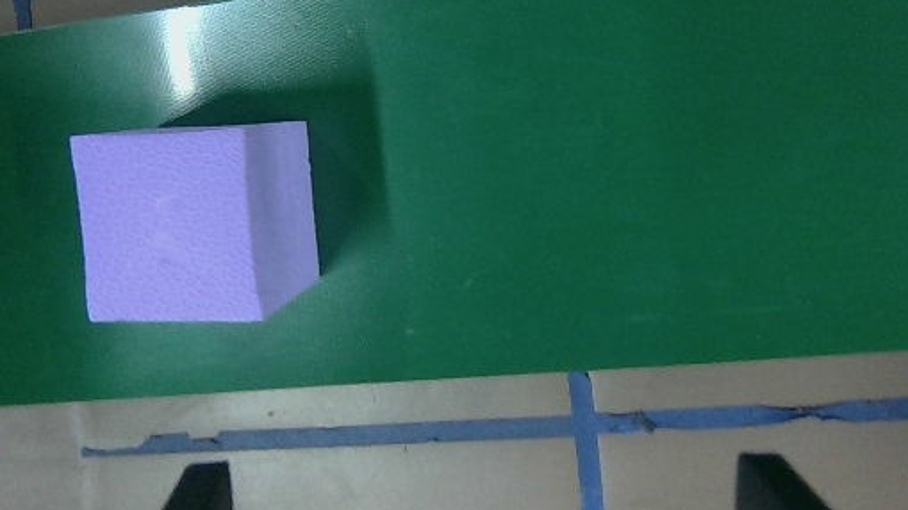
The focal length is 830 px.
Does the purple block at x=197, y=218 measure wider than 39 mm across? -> yes
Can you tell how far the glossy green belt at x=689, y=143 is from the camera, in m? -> 0.28 m, roughly.
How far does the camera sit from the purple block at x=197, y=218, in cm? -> About 25 cm.
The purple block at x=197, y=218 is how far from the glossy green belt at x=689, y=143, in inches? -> I get 7 in.
